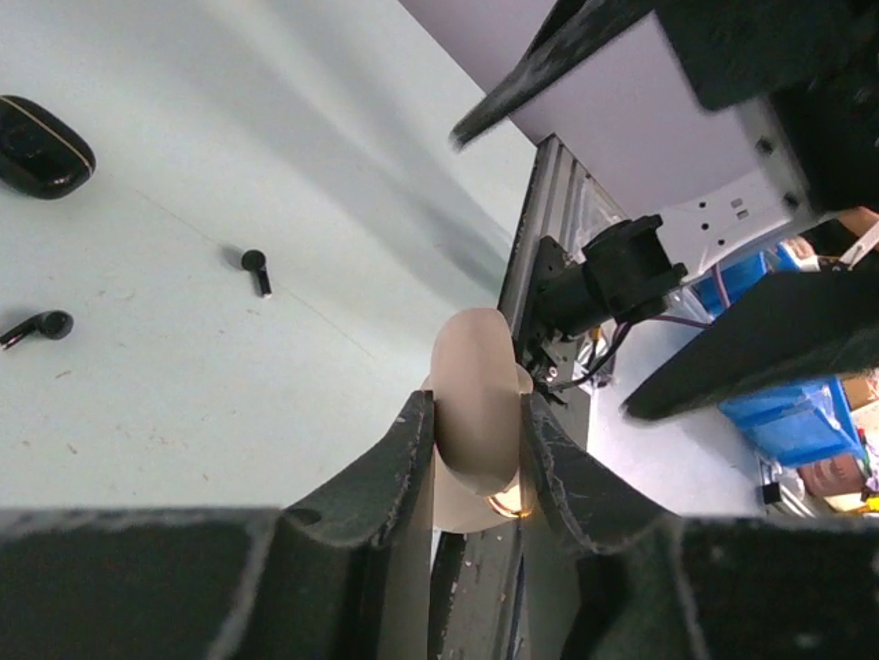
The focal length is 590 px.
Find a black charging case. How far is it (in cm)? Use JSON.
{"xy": [14, 138], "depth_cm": 29.2}
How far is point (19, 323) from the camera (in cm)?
28.1
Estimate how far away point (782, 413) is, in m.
0.802
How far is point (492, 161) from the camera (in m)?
0.667
